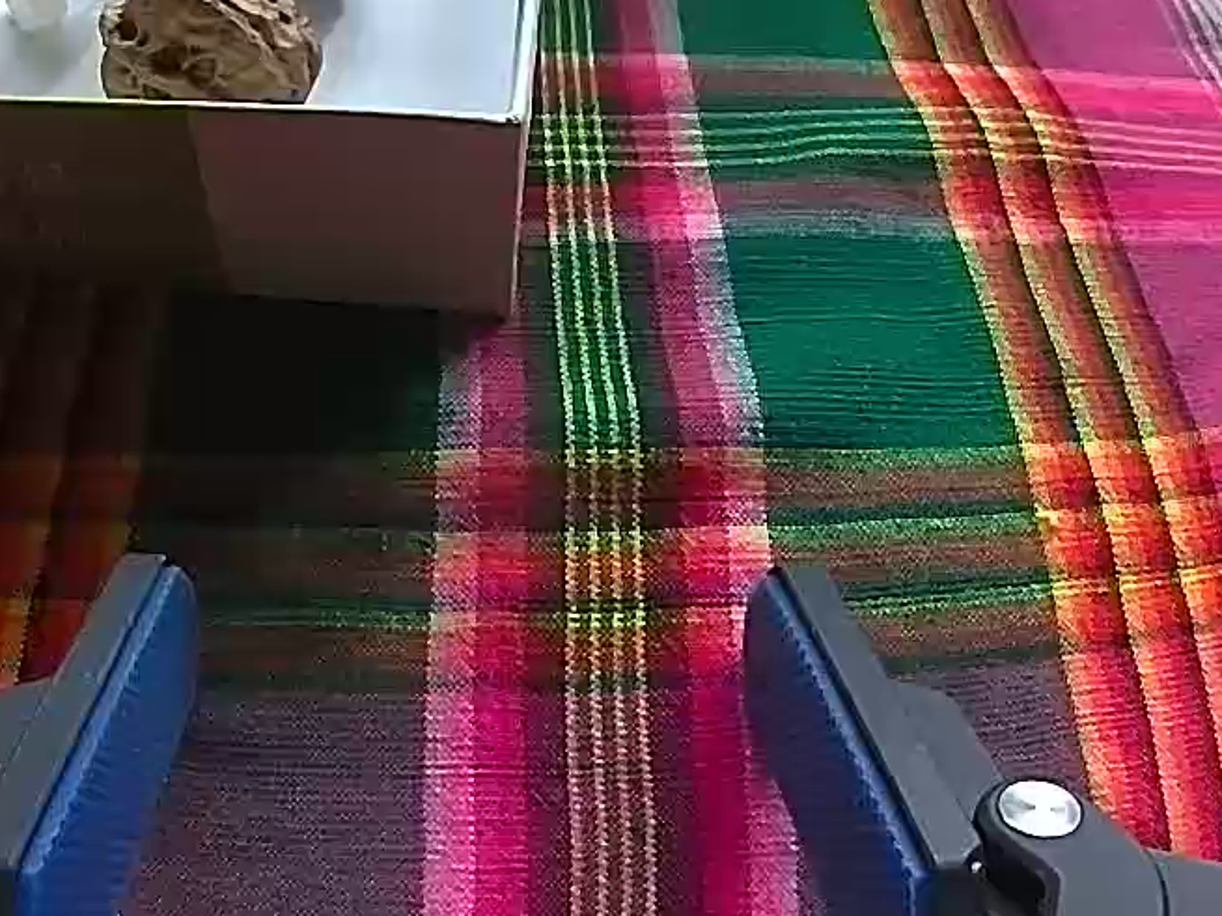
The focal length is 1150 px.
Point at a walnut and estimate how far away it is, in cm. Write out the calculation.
Location: (204, 25)
Edge pixels: (99, 27), (312, 27)
Span in pixels = 312 − 99 = 213 px
Real span ≈ 3.0 cm
Depth = focal length × real span / span in pixels = 1150 × 3.0 / 213 = 16.2 cm
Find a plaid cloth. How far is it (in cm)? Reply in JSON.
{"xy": [1053, 219], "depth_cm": 16.2}
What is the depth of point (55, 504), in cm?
13.3
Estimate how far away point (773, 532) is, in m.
0.130
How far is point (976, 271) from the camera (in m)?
0.154
